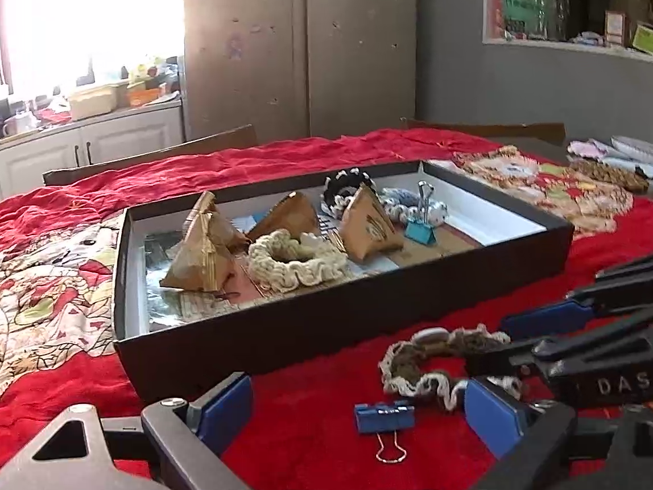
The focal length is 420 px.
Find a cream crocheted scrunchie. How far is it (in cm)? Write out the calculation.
Pixel: (322, 264)
Endpoints: (248, 268), (336, 248)
Size in the image = √((336 - 248)² + (268 - 248)²) = 90 px
True size ≈ 6.5 cm
Distance from the camera = focal length × true size / size in the image = 420 × 6.5 / 90 = 30.3 cm
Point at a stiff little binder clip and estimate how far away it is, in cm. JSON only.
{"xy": [379, 418], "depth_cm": 18.3}
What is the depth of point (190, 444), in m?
0.08
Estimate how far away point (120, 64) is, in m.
1.66
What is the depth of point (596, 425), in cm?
8.6
